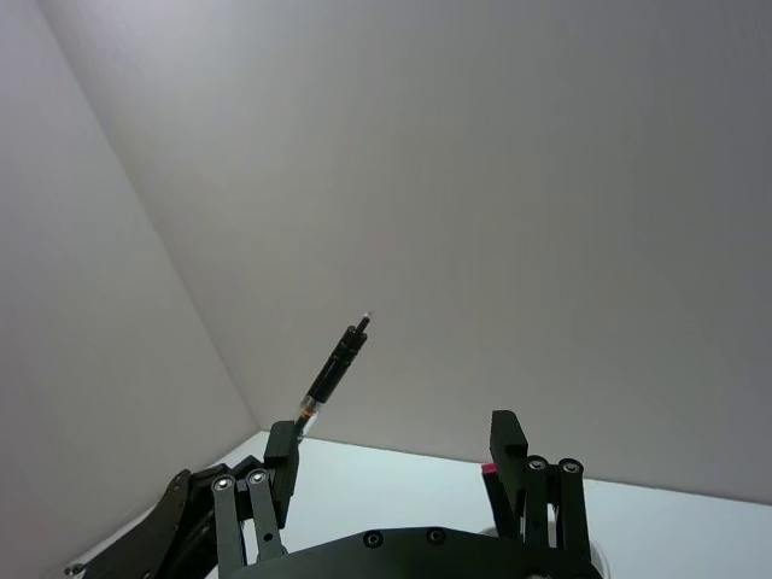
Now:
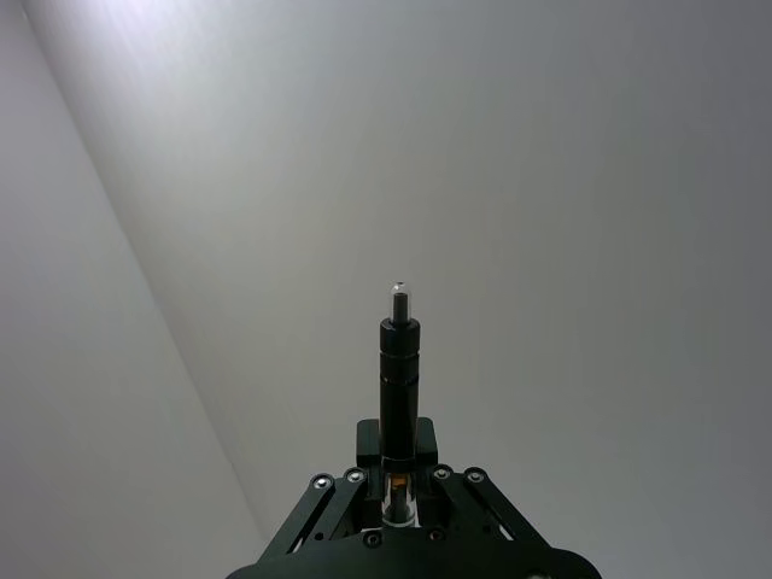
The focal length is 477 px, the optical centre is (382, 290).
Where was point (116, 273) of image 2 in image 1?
[92, 160]
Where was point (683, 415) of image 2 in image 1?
[592, 272]
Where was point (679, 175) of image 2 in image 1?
[599, 50]
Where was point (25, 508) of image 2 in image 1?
[27, 375]
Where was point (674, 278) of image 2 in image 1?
[591, 148]
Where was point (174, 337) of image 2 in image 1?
[154, 226]
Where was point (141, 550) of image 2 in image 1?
[135, 416]
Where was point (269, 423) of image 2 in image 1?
[247, 305]
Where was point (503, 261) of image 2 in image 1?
[452, 137]
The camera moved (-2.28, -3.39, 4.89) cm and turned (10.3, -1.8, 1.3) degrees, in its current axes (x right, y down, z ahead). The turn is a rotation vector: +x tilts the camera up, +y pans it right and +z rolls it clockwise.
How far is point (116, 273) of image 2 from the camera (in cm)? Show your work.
Match in image 1: (92, 160)
Lens distortion: small
Corrected for the turn = (92, 160) rotated by (-10.3, 1.8, -1.3) degrees = (119, 256)
Shift in y = 256 − 273 = -17 px
Pixels from centre = 256 − 290 = -34 px
Depth = (focal length × move down − pixels from centre × move ahead) ÷ shift = (477 × (-3.39) − (-34) × 4.89) ÷ (-17) = (-1617.03 − (-166.26)) ÷ (-17) = -1450.77 ÷ (-17) = 85.3 cm
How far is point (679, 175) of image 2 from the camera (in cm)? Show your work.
Match in image 1: (599, 50)
Lens distortion: small
Corrected for the turn = (599, 50) rotated by (-10.3, 1.8, -1.3) degrees = (597, 142)
Shift in x = 597 − 679 = -82 px
Pixels from centre = 597 − 382 = 215 px
Depth = (focal length × move right − pixels from centre × move ahead) ÷ shift = (477 × (-2.28) − 215 × 4.89) ÷ (-82) = (-1087.56 − 1051.35) ÷ (-82) = -2138.91 ÷ (-82) = 26.1 cm
